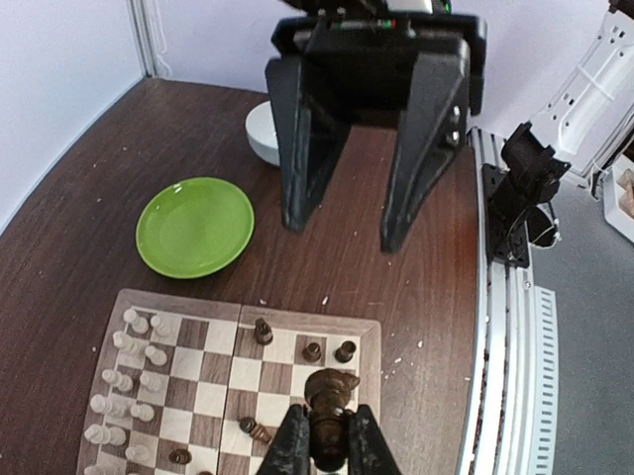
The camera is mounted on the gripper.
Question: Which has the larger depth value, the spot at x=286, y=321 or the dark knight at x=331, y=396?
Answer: The spot at x=286, y=321

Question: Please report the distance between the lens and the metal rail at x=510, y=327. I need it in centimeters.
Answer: 36.7 centimeters

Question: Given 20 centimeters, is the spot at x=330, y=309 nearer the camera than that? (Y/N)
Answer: N

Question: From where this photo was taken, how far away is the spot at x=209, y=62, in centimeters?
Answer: 62.0 centimeters

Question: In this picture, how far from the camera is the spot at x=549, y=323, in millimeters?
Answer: 372 millimeters

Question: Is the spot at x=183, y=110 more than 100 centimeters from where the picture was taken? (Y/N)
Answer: N

